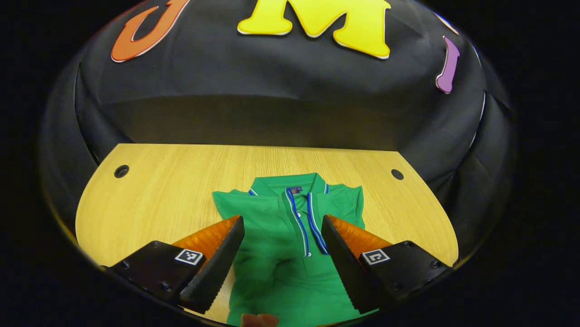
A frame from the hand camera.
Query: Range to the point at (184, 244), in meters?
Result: approximately 0.067m
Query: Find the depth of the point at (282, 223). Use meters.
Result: approximately 0.246m
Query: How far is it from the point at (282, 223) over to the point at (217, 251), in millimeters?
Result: approximately 186mm
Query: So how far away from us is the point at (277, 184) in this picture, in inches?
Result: approximately 12.6in
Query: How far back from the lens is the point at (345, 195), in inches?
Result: approximately 12.3in
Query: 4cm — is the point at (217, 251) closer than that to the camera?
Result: no
